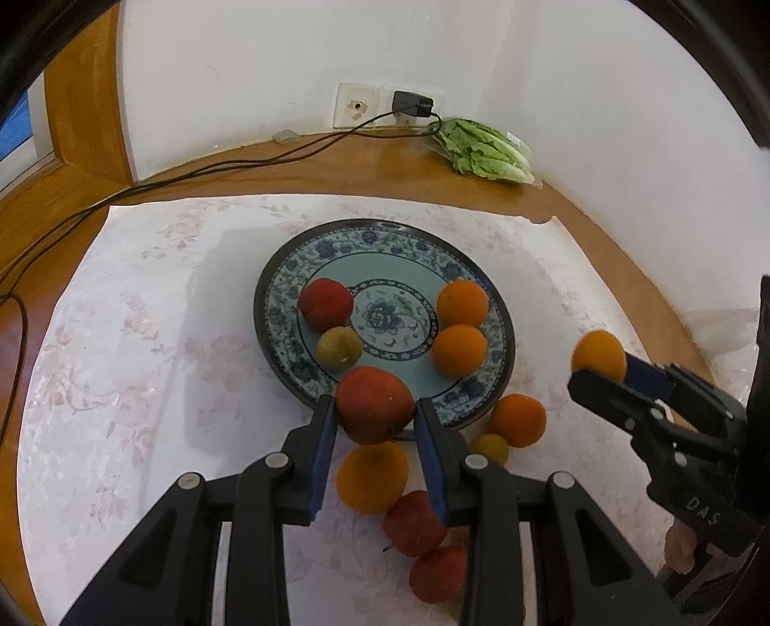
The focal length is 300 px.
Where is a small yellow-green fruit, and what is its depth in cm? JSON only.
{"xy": [338, 348], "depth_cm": 15.3}
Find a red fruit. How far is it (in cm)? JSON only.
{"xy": [325, 303], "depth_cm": 16.3}
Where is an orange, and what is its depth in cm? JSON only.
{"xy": [373, 475], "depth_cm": 11.7}
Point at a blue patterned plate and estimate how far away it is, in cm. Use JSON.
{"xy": [394, 268], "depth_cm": 22.6}
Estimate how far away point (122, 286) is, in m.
0.170
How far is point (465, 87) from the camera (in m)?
0.493
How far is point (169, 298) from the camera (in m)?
0.175
